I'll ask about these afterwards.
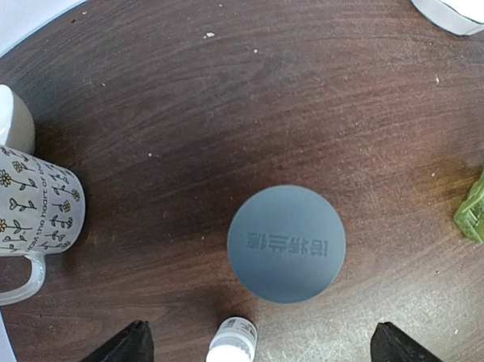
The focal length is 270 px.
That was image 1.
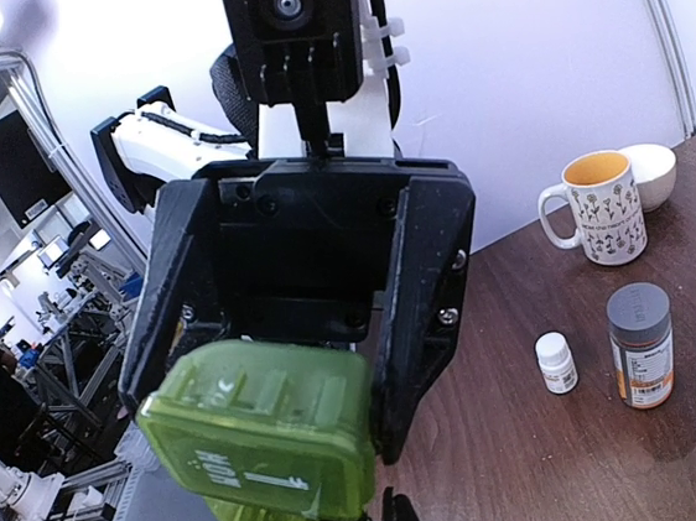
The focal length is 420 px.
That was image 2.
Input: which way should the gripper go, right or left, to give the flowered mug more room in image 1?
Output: right
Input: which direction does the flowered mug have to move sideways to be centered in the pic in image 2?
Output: left
